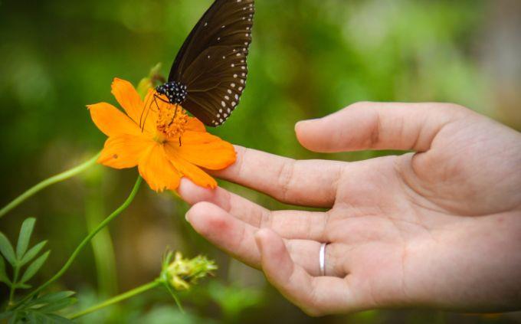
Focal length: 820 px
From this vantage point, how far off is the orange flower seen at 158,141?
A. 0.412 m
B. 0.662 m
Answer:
A.
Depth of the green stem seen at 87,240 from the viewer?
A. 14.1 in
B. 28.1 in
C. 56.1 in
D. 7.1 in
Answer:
A.
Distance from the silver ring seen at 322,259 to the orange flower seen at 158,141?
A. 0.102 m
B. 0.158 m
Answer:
A.
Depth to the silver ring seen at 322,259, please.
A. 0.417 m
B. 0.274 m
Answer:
A.
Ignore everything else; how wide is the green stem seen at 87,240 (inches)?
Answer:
0.1 in
